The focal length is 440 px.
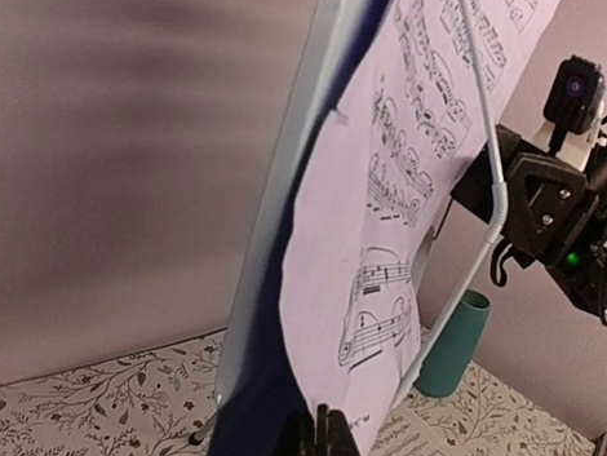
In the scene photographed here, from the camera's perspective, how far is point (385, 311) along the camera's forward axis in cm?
14.4

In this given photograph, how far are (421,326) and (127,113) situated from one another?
858mm

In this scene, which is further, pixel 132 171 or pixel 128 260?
pixel 128 260

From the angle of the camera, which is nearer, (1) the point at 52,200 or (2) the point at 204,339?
(1) the point at 52,200

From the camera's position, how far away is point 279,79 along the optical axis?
0.683 m

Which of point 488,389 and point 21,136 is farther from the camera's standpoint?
point 488,389

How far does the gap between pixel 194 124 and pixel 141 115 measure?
88 millimetres

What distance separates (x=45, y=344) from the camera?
0.595m

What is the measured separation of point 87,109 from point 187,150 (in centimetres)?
17.2

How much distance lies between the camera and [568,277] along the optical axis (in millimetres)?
344

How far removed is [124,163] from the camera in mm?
567

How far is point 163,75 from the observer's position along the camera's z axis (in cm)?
54.6

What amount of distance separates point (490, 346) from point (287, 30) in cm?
81.6

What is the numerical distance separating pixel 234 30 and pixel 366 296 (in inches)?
21.82

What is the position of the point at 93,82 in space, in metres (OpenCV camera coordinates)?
(-0.261, -0.178, 0.483)

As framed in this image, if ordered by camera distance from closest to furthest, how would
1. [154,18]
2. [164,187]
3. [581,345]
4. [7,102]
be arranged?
[7,102]
[154,18]
[164,187]
[581,345]

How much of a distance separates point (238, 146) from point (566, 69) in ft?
1.700

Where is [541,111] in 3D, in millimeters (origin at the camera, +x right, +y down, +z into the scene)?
(497, -238, 804)

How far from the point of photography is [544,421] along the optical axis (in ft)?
2.546

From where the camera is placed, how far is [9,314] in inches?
20.89

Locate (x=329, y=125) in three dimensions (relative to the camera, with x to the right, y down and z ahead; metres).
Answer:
(0.005, -0.020, 0.087)

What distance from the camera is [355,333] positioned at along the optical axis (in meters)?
0.125

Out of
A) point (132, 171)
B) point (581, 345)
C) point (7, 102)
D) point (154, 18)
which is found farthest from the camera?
point (581, 345)
